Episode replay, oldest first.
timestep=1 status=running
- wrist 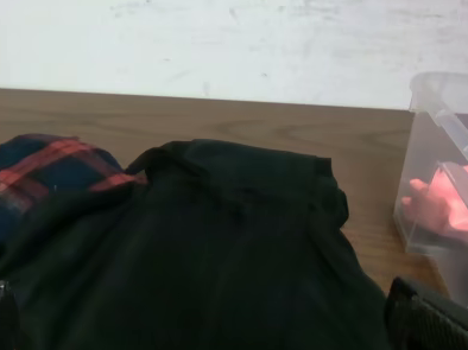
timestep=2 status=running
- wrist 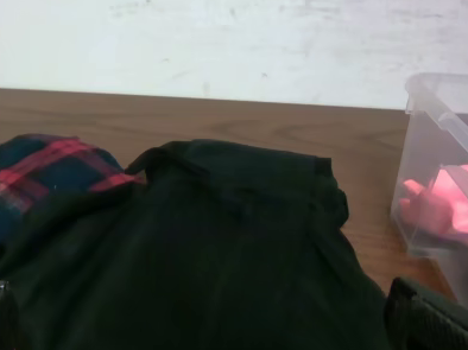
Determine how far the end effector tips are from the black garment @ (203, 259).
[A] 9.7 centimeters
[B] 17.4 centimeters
[B]

